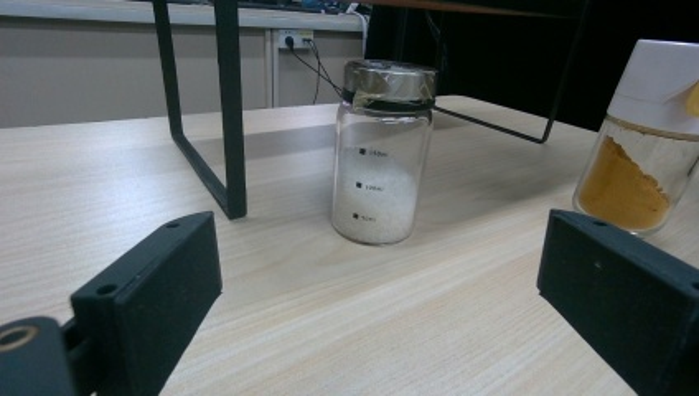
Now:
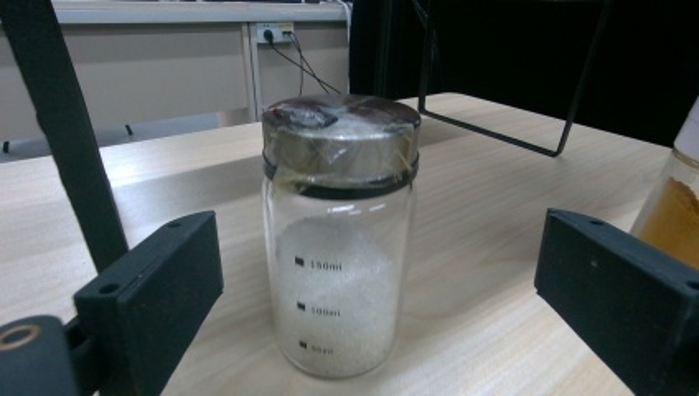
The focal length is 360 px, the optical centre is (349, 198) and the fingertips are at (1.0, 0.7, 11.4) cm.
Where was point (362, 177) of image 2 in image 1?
[405, 97]
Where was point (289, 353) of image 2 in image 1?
[343, 229]
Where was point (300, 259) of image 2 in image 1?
[363, 149]
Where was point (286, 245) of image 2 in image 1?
[353, 142]
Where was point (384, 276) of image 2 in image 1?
[411, 168]
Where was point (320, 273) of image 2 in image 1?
[373, 159]
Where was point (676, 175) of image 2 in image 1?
[609, 133]
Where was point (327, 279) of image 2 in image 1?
[377, 165]
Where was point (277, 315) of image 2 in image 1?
[338, 200]
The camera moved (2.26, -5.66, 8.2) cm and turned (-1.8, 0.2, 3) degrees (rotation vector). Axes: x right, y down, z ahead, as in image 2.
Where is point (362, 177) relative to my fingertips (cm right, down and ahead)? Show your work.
Match in image 1: (405, 97)
Lens distortion: small
Without the rotation = (405, 97) rotated by (1.8, -0.2, -3) degrees = (399, 82)
Shift in y = 82 − 177 = -95 px
Pixels from centre = 82 − 198 = -116 px
Depth = (focal length × move down − pixels from centre × move ahead) / shift = (360 × (-5.66) − (-116) × 8.2) / (-95) = (-2037.6 − (-951.2)) / (-95) = -1086.4 / (-95) = 11.4 cm
Right of the camera = (x − centre x) × depth / focal length = (362 − 349) × 11.4 / 360 = 0.4 cm
Down from the camera = (y − centre y) × depth / focal length = (177 − 198) × 11.4 / 360 = -0.7 cm
From the fingertips = (right, down, depth) − fingertips = (0.4, -0.7, 11.4) − (1.0, 0.7, 11.4) = (-0.6, -1.4, 0.0) cm
Between the fingers? maybe
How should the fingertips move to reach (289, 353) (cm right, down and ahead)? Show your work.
Match in image 1: (343, 229)
Lens distortion: small
Without the rotation = (343, 229) rotated by (1.8, -0.2, -3) degrees = (343, 218)
Shift in y = 218 − 353 = -135 px
Pixels from centre = 218 − 198 = 20 px
Depth = (focal length × move down − pixels from centre × move ahead) / shift = (360 × (-5.66) − 20 × 8.2) / (-135) = (-2037.6 − 164) / (-135) = -2201.6 / (-135) = 16.3 cm
Right of the camera = (x − centre x) × depth / focal length = (289 − 349) × 16.3 / 360 = -2.7 cm
Down from the camera = (y − centre y) × depth / focal length = (353 − 198) × 16.3 / 360 = 7.0 cm
From the fingertips = (right, down, depth) − fingertips = (-2.7, 7.0, 16.3) − (1.0, 0.7, 11.4) = (-3.7, 6.3, 4.9) cm
Between the fingers? no
